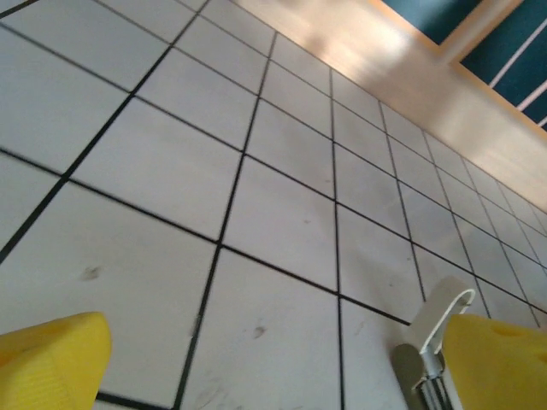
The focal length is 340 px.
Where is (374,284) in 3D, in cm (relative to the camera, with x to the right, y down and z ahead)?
(8.6, 6.5, 28.3)

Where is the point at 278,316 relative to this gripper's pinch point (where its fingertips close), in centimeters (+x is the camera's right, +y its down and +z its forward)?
(0.3, 3.6, 12.2)

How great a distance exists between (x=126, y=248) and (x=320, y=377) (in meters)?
0.140

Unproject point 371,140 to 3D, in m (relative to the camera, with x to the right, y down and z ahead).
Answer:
(0.133, -0.089, 0.452)

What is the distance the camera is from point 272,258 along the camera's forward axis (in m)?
0.242

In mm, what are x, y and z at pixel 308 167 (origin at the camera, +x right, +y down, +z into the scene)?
(36, -38, 334)

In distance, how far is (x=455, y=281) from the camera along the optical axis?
0.239m

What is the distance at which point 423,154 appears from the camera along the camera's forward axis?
1.720ft

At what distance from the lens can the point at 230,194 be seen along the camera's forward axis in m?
0.257

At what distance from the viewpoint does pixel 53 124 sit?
21.1 cm

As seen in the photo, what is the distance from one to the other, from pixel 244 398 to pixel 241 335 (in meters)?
0.033

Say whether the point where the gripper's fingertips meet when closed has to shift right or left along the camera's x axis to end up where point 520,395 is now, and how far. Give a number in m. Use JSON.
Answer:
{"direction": "right", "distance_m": 0.048}

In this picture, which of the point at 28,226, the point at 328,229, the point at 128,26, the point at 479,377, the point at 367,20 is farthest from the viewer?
the point at 367,20

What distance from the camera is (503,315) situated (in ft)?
1.204

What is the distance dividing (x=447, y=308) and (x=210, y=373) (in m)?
0.163

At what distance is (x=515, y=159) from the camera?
62.2cm

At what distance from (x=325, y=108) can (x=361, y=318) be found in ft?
0.908

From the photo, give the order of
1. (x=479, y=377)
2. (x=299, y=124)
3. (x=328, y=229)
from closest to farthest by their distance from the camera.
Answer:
(x=479, y=377) → (x=328, y=229) → (x=299, y=124)

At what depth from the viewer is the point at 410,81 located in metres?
0.538

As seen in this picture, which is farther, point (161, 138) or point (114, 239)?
point (161, 138)

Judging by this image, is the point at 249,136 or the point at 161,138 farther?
the point at 249,136

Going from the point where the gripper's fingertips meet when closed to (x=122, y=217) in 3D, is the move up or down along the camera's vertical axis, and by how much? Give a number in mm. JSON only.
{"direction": "up", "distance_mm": 28}

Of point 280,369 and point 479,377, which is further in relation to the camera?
point 280,369

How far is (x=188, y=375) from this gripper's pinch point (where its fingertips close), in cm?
10.0

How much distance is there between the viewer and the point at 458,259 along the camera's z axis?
1.267 feet

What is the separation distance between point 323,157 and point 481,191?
36.6 centimetres

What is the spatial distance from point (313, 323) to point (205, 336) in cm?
7.8
